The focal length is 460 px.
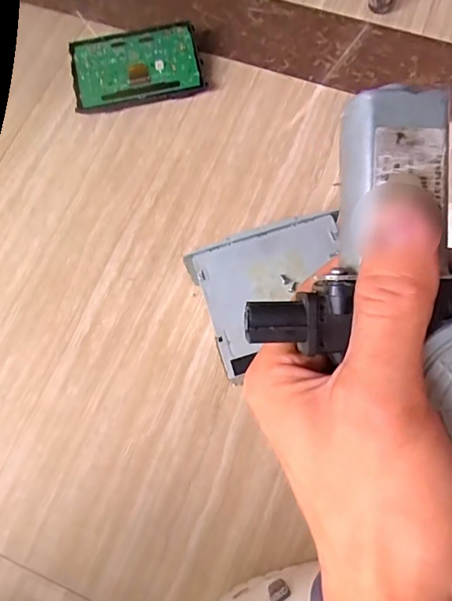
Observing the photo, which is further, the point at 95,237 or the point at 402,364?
the point at 95,237

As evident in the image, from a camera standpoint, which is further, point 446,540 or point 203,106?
point 203,106

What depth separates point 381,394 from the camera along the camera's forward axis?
13.4cm

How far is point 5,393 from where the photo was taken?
608 mm

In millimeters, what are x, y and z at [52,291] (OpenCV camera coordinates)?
(-238, -12, 639)

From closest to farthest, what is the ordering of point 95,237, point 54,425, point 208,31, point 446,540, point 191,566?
point 446,540
point 191,566
point 54,425
point 95,237
point 208,31

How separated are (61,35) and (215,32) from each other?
0.242m

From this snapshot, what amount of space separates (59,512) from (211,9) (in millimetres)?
742

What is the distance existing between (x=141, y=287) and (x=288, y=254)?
218 mm

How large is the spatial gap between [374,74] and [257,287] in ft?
1.273

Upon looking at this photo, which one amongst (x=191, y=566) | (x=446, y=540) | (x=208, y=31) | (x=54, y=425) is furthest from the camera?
(x=208, y=31)

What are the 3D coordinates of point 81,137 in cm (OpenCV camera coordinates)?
(-21.7, -24.4, 69.5)

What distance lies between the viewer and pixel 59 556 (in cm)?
54.8

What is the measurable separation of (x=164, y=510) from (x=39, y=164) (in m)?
0.515

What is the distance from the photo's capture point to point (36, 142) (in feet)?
2.289

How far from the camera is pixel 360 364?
139 millimetres

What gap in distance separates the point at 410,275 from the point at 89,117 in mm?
669

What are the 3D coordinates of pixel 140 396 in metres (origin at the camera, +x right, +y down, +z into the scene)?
(-0.111, 0.124, 0.600)

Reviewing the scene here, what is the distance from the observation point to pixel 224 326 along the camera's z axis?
0.513 meters

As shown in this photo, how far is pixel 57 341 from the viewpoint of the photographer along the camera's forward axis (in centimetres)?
62.3

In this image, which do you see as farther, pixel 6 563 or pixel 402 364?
pixel 6 563

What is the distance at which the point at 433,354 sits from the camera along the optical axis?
0.163 m

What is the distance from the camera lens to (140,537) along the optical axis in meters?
0.549
